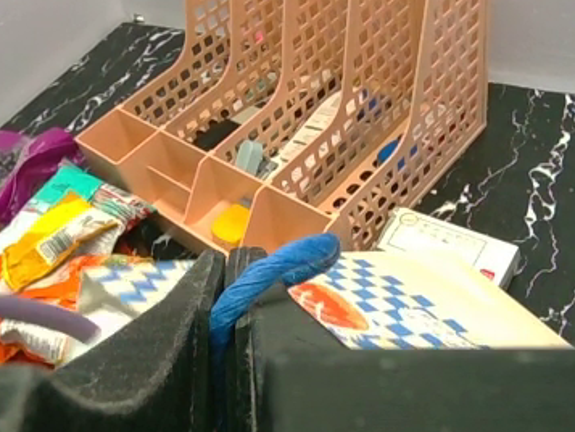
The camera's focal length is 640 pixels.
The estimated depth of the spot at column 187, row 348 from the camera is 92 mm.
Of the spot at column 368, row 153 and the spot at column 60, row 8, the one farther from the camera is the spot at column 60, row 8.
From the viewpoint of this photo, the spot at column 334, row 79 is 737 mm away.
Depth comparison of the spot at column 562, row 7 and the spot at column 264, row 205: the farther is the spot at column 562, row 7.
In this image, the depth of the spot at column 89, row 137 is roughly 703 mm.
